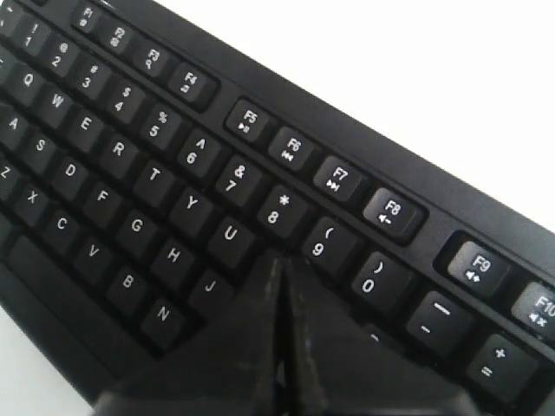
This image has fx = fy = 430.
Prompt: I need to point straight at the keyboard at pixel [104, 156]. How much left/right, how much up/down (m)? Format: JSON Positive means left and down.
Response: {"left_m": 0.068, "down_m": -0.028}

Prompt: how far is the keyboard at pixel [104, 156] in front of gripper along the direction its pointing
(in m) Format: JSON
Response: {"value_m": 0.061}

